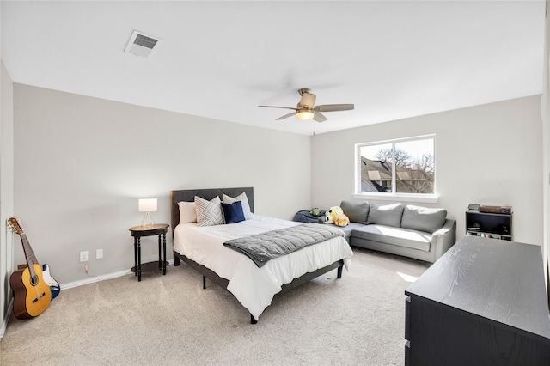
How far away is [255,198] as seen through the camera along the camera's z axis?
5168 mm

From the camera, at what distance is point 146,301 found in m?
2.75

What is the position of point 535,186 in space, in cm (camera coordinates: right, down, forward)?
(361, 4, 340)

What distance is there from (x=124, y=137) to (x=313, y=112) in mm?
2676

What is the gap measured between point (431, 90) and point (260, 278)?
3133 millimetres

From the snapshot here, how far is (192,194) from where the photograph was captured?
4113 mm

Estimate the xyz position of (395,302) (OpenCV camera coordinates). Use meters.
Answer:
(1.31, 1.30, 2.66)

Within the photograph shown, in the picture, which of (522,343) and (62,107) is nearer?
(522,343)

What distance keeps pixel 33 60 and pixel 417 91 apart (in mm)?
4208

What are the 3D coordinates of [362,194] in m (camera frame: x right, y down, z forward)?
(1.91, 0.25, 5.40)

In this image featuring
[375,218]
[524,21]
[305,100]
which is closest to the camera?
[524,21]

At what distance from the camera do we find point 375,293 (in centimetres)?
289

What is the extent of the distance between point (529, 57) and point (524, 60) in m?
0.05

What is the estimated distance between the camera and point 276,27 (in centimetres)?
185

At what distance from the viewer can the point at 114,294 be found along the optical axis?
291 cm

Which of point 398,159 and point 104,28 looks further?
point 398,159

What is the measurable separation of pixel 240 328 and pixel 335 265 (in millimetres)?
1464

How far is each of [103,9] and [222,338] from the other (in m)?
2.62

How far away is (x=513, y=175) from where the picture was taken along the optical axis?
3.58 m

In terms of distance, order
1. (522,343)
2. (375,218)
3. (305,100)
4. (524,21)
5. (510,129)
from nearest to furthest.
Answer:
(522,343)
(524,21)
(305,100)
(510,129)
(375,218)

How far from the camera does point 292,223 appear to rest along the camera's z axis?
12.0 ft

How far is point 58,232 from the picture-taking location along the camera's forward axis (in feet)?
9.93

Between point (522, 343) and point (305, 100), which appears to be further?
point (305, 100)
